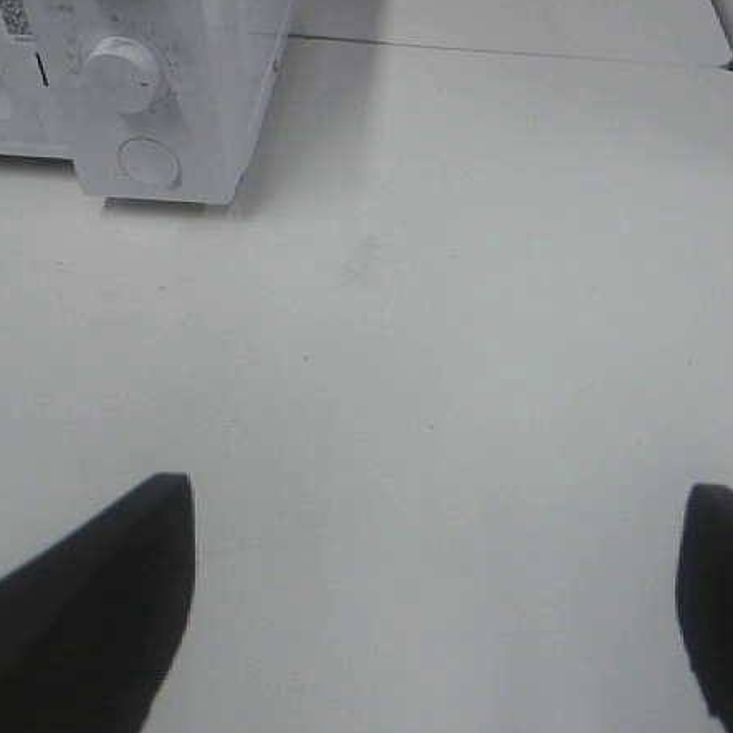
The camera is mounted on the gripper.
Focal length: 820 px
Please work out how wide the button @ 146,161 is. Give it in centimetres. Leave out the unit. 3.5
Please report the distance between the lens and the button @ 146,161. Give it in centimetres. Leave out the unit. 49.6
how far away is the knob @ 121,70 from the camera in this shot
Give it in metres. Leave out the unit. 0.438
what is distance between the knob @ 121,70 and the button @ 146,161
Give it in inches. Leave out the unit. 2.7
